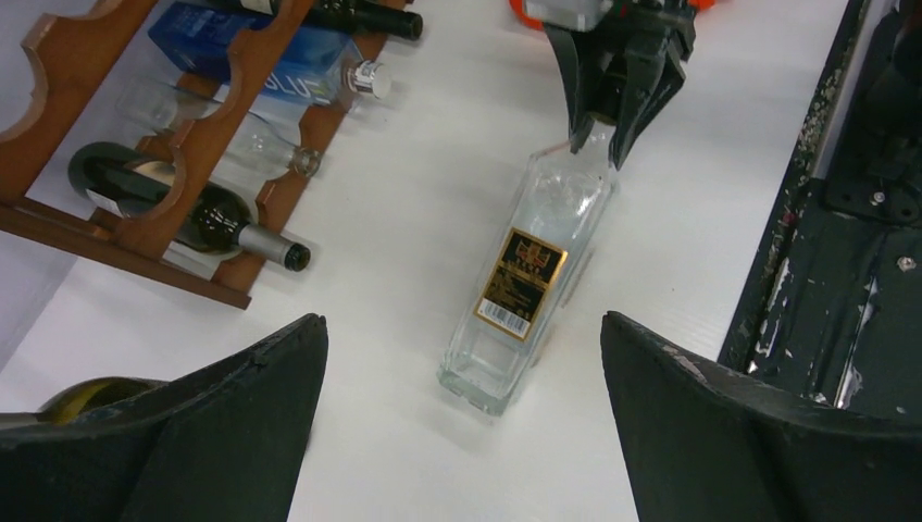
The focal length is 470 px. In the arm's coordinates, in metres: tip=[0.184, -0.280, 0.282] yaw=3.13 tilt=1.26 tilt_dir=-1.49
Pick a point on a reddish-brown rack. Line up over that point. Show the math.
Reddish-brown rack: pixel (75, 46)
Where the gripper would land: (551, 394)
Offset right in the image ≈ -0.261 m
Offset up in the image ≈ 0.199 m
Image right, in the arm's axes = (cos(yaw), sin(yaw)) = (cos(3.13), sin(3.13)) = (-1.000, 0.012)
Image up, in the arm's axes = (-sin(yaw), cos(yaw)) = (-0.012, -1.000)
Move = offset right × image right + offset up × image up = -0.261 × (-1.000, 0.012) + 0.199 × (-0.012, -1.000) = (0.259, -0.202) m
New position = tip + move = (0.184, -0.280) + (0.259, -0.202) = (0.443, -0.482) m
Length of the move = √(0.259² + (-0.202)²) = 0.328 m
Lined up already (within 0.02 m)? 0.328 ≥ 0.02, so no
